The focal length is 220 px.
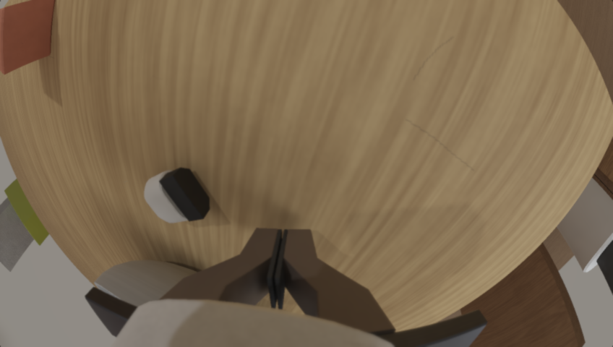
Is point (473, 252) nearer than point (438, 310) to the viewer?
Yes

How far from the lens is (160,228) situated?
120mm

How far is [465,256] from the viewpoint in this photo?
0.097m

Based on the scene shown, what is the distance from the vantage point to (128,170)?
9.6 centimetres

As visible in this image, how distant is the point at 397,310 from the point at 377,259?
0.083m

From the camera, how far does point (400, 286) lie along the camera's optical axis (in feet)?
0.388

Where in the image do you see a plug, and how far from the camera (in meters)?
(177, 196), 0.080 meters

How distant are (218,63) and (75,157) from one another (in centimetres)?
15.9

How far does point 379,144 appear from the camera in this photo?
70mm

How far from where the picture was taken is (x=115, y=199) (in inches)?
4.57

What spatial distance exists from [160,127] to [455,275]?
183 millimetres

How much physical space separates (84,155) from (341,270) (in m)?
0.189

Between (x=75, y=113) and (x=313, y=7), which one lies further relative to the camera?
(x=75, y=113)

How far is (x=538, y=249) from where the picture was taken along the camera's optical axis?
2.575ft

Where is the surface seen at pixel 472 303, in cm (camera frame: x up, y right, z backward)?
(-104.5, 133.6, -118.0)

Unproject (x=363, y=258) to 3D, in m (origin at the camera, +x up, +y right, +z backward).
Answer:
(-0.044, 0.030, -0.104)

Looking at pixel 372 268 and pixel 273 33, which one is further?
pixel 372 268

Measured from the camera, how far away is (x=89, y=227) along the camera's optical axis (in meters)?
0.168
